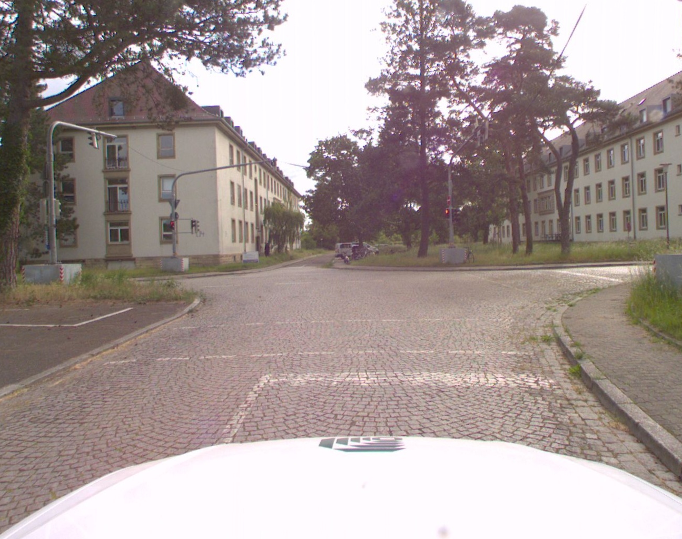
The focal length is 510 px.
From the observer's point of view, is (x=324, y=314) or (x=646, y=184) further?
(x=646, y=184)

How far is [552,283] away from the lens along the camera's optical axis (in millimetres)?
17387

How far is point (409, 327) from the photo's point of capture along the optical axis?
9225mm

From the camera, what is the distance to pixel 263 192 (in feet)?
209

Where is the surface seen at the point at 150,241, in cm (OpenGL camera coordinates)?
(-1567, 237, -4254)

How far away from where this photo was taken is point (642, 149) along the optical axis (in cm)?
4981

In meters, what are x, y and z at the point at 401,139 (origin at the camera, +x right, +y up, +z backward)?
(4.33, 9.15, -35.84)

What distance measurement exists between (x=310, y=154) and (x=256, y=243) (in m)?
12.0

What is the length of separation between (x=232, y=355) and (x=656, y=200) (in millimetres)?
51644

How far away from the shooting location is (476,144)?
96.9 ft

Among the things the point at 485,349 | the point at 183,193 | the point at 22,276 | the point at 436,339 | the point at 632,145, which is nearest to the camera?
the point at 485,349

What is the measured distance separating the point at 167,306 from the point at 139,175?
3258 centimetres

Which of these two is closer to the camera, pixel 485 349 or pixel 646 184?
pixel 485 349

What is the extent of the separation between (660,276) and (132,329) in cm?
1007

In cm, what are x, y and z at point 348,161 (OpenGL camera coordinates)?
(77, 1062, -5017)

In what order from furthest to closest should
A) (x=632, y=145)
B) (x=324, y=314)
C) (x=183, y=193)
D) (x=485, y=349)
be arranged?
1. (x=632, y=145)
2. (x=183, y=193)
3. (x=324, y=314)
4. (x=485, y=349)

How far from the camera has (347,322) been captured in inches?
388

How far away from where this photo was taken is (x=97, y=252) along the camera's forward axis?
4273 cm

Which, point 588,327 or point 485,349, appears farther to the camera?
point 588,327

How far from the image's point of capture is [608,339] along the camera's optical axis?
725cm

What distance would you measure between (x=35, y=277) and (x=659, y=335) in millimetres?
19027

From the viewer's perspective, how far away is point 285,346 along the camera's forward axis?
7.77 metres

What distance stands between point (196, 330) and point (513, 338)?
5.78 meters
